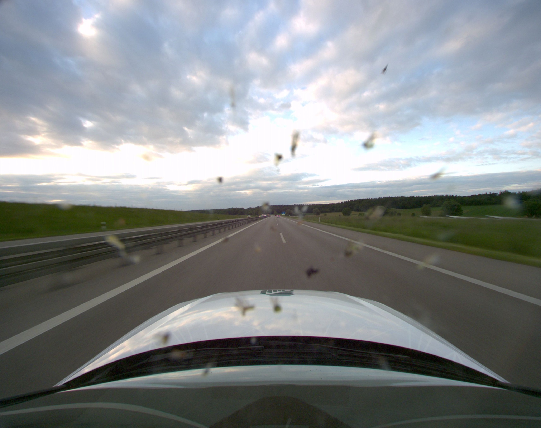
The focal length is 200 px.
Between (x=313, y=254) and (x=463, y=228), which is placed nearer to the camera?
(x=313, y=254)

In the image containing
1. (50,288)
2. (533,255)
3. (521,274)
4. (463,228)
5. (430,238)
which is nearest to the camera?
(50,288)

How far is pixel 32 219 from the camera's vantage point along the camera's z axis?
22137 mm

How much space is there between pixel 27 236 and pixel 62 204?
1995cm

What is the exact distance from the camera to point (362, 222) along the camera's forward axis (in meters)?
22.4

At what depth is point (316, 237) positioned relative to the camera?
43.4 ft

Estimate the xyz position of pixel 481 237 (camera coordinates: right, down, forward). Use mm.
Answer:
(9873, 1179, 9633)

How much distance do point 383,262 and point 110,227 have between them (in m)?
33.1

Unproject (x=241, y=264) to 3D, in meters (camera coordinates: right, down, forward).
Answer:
(-0.98, 1.53, 6.04)

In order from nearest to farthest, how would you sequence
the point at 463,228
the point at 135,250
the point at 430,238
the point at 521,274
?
1. the point at 521,274
2. the point at 135,250
3. the point at 463,228
4. the point at 430,238

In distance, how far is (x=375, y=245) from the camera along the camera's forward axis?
32.2 ft

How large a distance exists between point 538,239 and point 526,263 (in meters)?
2.96

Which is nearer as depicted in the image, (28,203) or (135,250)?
(135,250)

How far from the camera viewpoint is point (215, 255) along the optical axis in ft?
25.0

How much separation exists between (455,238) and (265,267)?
11308 millimetres

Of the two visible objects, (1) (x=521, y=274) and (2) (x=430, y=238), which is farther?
(2) (x=430, y=238)

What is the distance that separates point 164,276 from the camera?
500 cm

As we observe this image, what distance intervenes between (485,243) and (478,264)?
520cm

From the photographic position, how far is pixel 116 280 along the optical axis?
15.9ft

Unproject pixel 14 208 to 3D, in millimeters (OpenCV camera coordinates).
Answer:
(-31174, -515, 24279)

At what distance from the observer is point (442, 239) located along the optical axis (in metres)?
11.7

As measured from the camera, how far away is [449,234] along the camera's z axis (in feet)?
37.1

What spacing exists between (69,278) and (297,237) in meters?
10.6
